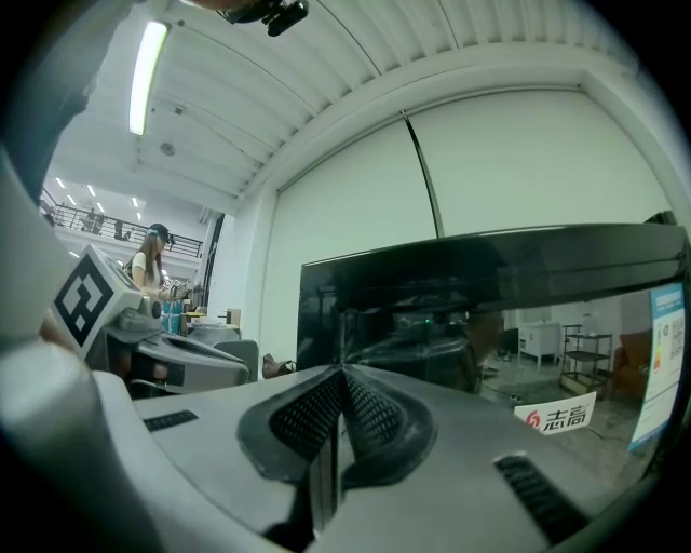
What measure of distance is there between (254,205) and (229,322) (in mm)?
1439

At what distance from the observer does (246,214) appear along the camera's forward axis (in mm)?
1949

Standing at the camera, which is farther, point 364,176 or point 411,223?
point 364,176

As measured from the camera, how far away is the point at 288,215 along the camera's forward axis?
1.609m

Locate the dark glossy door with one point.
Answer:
(496, 314)

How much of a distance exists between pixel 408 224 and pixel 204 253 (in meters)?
5.648

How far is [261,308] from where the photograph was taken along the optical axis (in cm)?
163.3

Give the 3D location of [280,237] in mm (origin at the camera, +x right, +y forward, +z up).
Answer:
(-690, 1632, 440)

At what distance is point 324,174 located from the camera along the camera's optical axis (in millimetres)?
1373

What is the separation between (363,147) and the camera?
1146 millimetres

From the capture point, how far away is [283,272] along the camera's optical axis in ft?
4.853

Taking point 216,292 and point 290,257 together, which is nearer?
point 290,257

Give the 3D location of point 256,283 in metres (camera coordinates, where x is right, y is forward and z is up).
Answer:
(-0.955, 1.627, -0.053)

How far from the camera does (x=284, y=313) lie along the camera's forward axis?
137.2cm

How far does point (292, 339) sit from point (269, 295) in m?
0.568

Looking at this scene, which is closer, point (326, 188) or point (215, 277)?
point (326, 188)

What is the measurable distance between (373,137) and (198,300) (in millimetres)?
5118

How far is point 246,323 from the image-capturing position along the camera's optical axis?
4.955 ft
